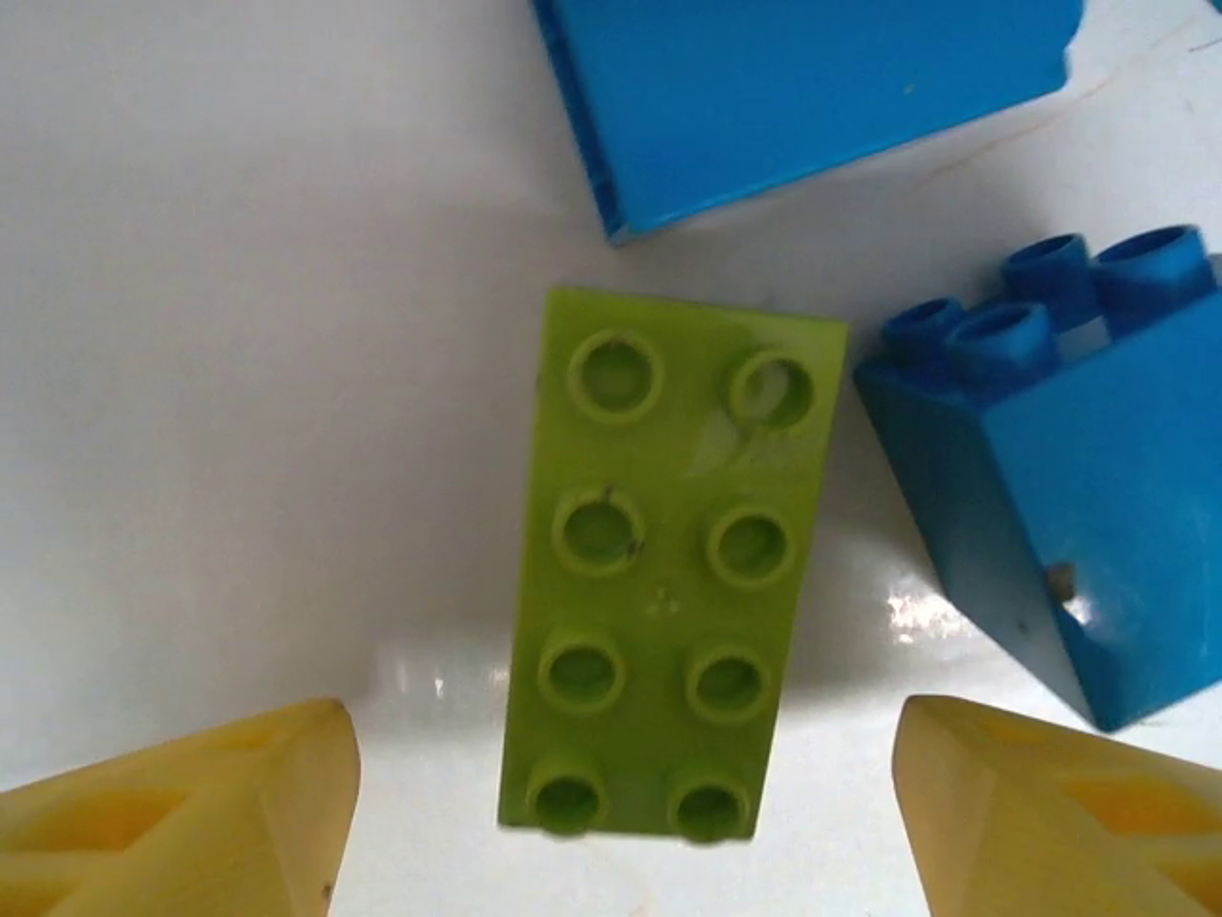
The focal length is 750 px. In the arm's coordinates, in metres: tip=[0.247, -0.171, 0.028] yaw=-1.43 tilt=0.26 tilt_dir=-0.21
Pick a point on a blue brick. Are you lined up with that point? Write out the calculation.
Blue brick: at (1060, 518)
Going straight down, the gripper lands at: (624, 737)
Error right in the picture ≈ 0.041 m
Error up in the picture ≈ 0.032 m
Picture right, in the arm's axes = (cos(yaw), sin(yaw)) = (cos(-1.43), sin(-1.43)) = (0.140, -0.990)
Picture up, in the arm's axes = (-sin(yaw), cos(yaw)) = (0.990, 0.140)
Move = error right * picture right + error up * picture up = 0.041 * (0.140, -0.990) + 0.032 * (0.990, 0.140) = (0.037, -0.036) m
Target = tip + move = (0.247, -0.171) + (0.037, -0.036) = (0.284, -0.207) m
Length of the move = sqrt(0.037^2 + (-0.036)^2) = 0.052 m
Lined up (within 0.02 m)? 0.052 >= 0.02, so no
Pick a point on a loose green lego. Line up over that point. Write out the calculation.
Loose green lego: at (669, 575)
Going straight down, the gripper lands at: (624, 737)
Error right in the picture ≈ 0.004 m
Error up in the picture ≈ 0.024 m
Picture right, in the arm's axes = (cos(yaw), sin(yaw)) = (cos(-1.43), sin(-1.43)) = (0.140, -0.990)
Picture up, in the arm's axes = (-sin(yaw), cos(yaw)) = (0.990, 0.140)
Move = error right * picture right + error up * picture up = 0.004 * (0.140, -0.990) + 0.024 * (0.990, 0.140) = (0.024, -0.001) m
Target = tip + move = (0.247, -0.171) + (0.024, -0.001) = (0.271, -0.172) m
Length of the move = sqrt(0.024^2 + (-0.001)^2) = 0.024 m
Lined up to begin with (within 0.02 m)? 0.024 >= 0.02, so no
